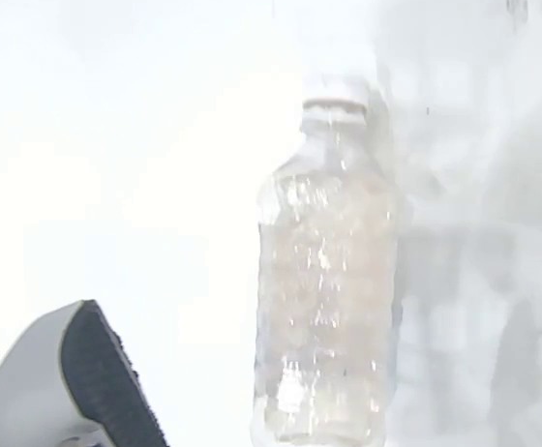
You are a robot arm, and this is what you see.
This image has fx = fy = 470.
Let me know the depth of the surface at [124, 183]. Use inches. Leave out the unit. Answer: 10.8
How far is the surface at [261, 31] located from the surface at [69, 201], in inches? Leave out the unit. Answer: 5.5
How far is it from the surface at [239, 441] over to the surface at [141, 256], in inches? Leave out the unit. Answer: 4.7
